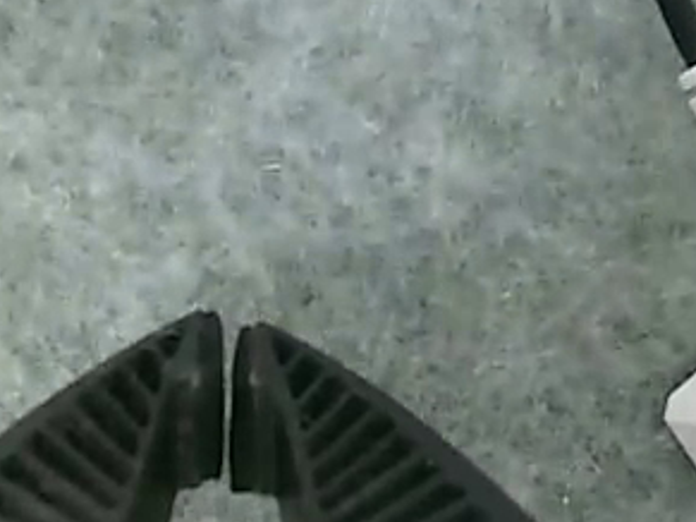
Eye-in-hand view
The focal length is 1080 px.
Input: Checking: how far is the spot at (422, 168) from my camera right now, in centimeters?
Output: 16.3 centimeters
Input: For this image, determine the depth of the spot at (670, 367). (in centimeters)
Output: 17.1 centimeters
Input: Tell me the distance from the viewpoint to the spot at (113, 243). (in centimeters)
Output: 15.3 centimeters
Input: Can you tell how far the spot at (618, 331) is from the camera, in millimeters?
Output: 169 millimeters
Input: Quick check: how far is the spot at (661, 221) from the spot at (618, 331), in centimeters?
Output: 1.9 centimeters
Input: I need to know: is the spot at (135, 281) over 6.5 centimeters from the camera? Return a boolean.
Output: true
